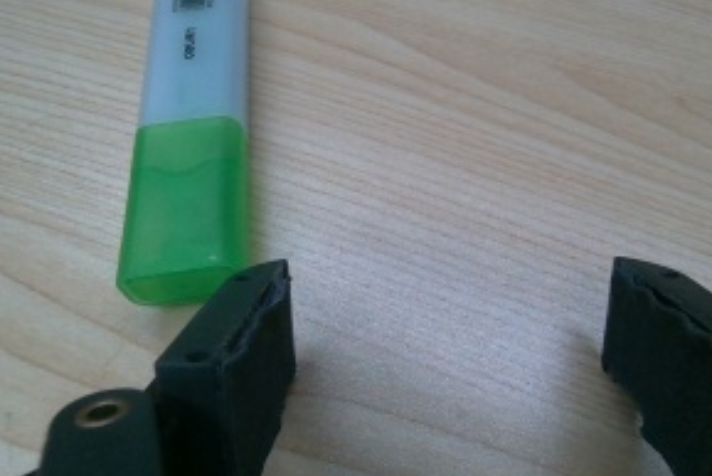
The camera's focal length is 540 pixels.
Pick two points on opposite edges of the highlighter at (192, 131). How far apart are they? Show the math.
Real size ≈ 2.4 cm
Edges: (136, 131), (245, 131)
Size in pixels = 245 - 136 = 109 px
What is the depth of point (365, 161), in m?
0.135
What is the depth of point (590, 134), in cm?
14.0
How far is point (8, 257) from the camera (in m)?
0.120
